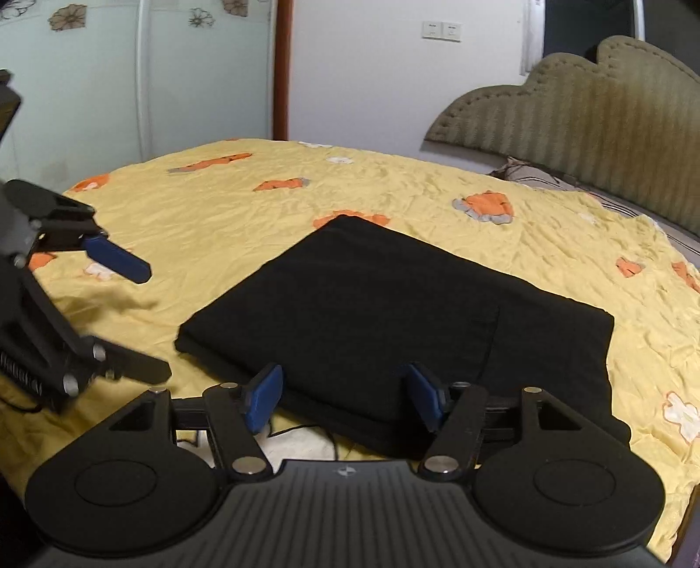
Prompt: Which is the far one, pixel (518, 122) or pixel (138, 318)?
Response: pixel (518, 122)

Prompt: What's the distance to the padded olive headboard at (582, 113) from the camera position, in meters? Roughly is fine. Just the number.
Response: 0.93

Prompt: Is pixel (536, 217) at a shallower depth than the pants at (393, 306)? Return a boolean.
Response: False

